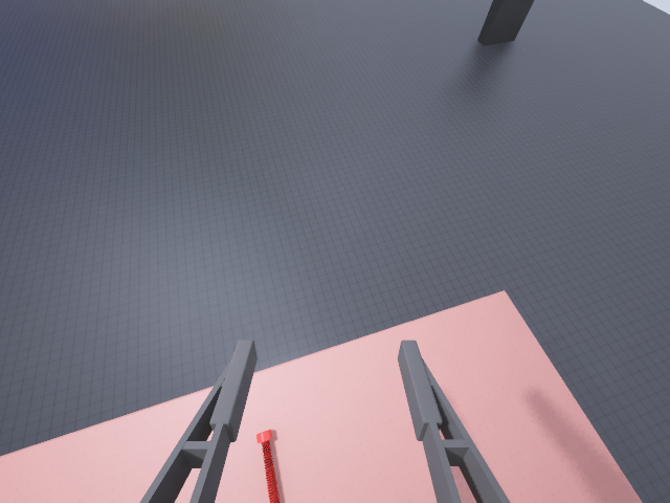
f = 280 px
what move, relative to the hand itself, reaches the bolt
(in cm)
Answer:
left 6.1 centimeters / down 21.5 centimeters / forward 3.9 centimeters
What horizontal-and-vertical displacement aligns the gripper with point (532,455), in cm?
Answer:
right 20.7 centimeters / down 22.6 centimeters
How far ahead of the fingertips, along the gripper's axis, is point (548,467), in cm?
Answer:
4.0 centimeters
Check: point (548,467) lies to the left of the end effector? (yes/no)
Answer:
no
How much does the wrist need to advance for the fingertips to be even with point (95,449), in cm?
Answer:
5.7 centimeters
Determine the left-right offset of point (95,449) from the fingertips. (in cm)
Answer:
left 24.0 centimeters
